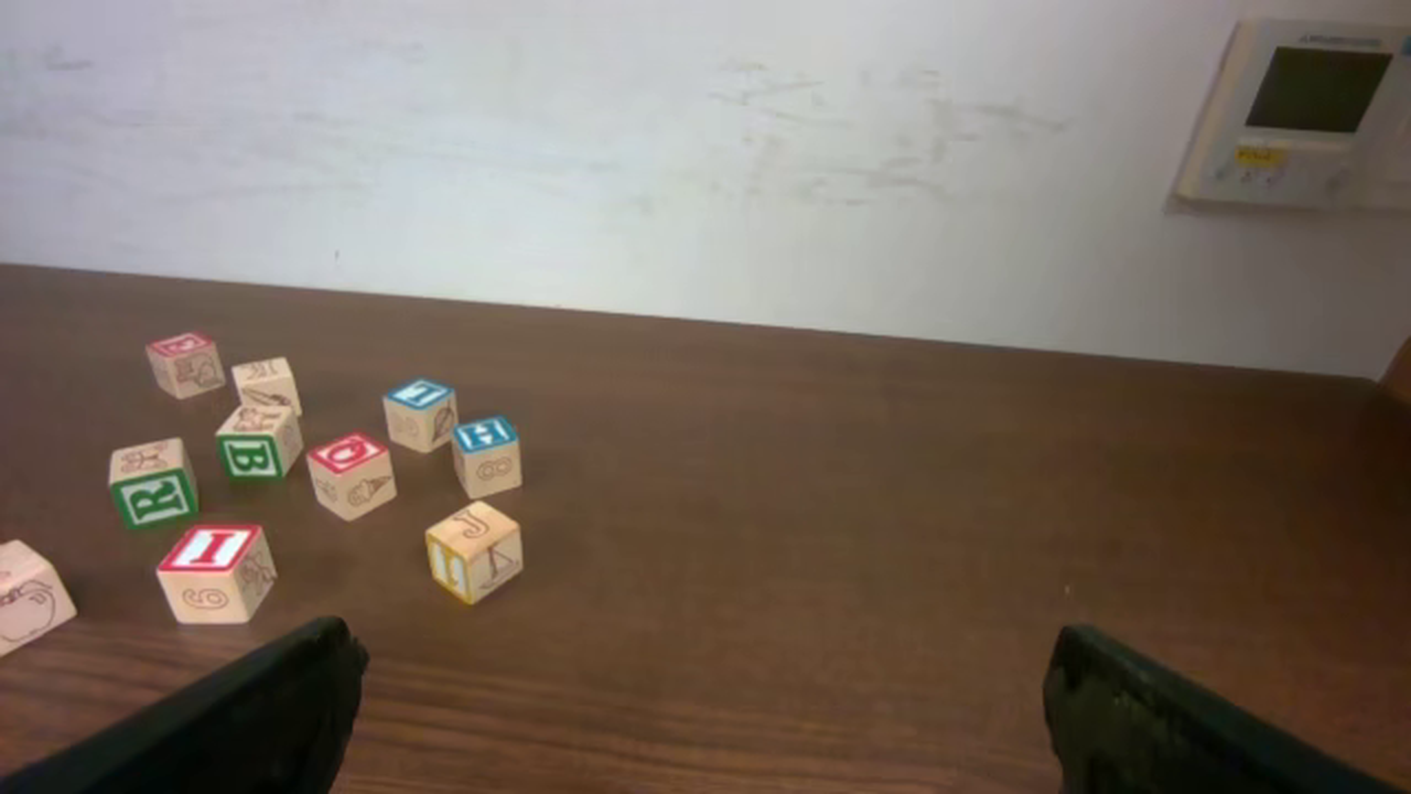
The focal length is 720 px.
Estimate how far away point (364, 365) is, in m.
0.518
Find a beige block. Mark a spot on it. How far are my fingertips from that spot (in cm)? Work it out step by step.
Where the fingertips would meet: at (697, 658), depth ≈ 9.5 cm
Beige block: at (477, 550), depth ≈ 31.4 cm
Ahead = object depth − fingertip depth = 31.4 − 9.5 = 21.9 cm
Right of the fingertips ≈ -9.7 cm
Down from the fingertips ≈ 3.3 cm
Straight-line distance = √(ahead² + right² + down²) = √(21.9² + (-9.7)² + 3.3²) = 24.2 cm
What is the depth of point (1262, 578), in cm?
38.0
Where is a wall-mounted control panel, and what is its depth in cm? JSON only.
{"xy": [1301, 111], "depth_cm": 51.1}
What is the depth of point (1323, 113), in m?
0.511
